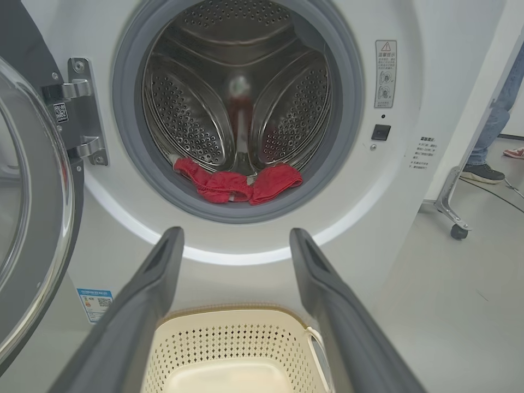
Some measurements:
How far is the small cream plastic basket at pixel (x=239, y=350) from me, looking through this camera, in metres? 0.521 metres.
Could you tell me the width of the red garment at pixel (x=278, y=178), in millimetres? 74 millimetres.
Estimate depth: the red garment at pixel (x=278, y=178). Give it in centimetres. 40.8 centimetres.
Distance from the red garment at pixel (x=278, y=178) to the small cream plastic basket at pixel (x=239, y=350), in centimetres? 35.0 centimetres.
